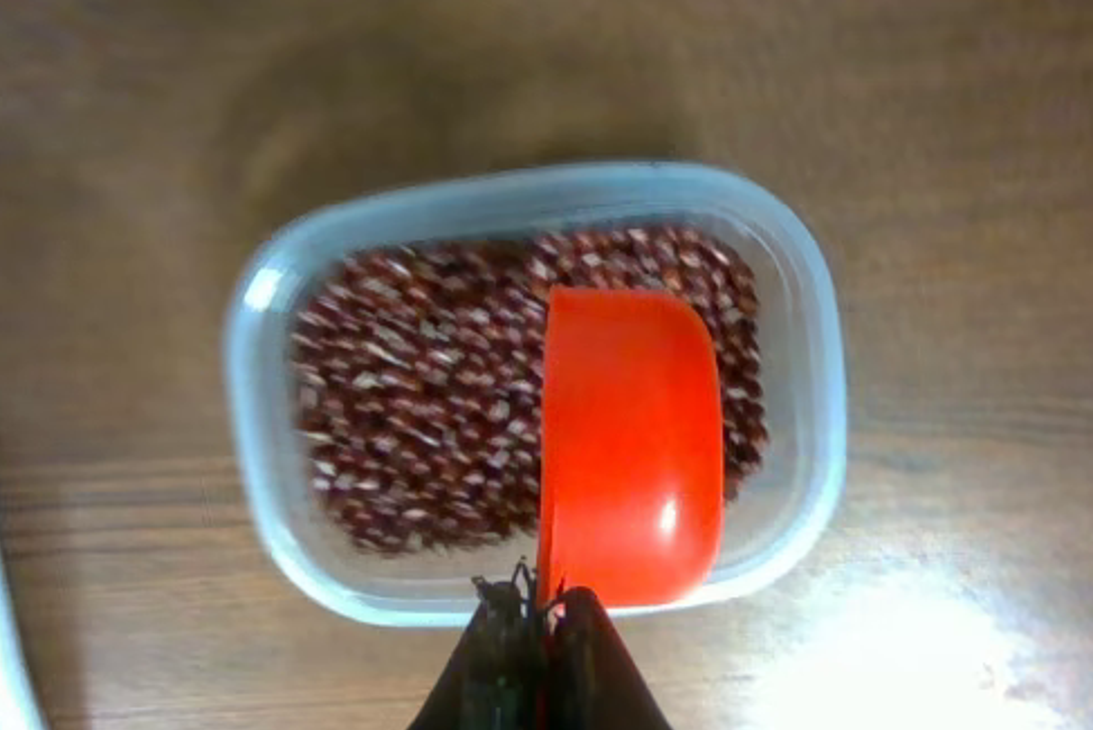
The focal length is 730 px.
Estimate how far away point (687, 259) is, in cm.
21.4
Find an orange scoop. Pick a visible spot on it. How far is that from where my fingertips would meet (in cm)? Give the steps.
Where the fingertips would meet: pixel (550, 622), depth ≈ 9.5 cm
Orange scoop: pixel (631, 493), depth ≈ 11.1 cm
Ahead = object depth − fingertip depth = 11.1 − 9.5 = 1.6 cm
Right of the fingertips ≈ 1.2 cm
Down from the fingertips ≈ -1.4 cm
Straight-line distance = √(ahead² + right² + down²) = √(1.6² + 1.2² + (-1.4)²) = 2.4 cm
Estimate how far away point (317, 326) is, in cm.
20.5
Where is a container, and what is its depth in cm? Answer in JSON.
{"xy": [396, 591], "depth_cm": 20.4}
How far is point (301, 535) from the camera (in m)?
0.20
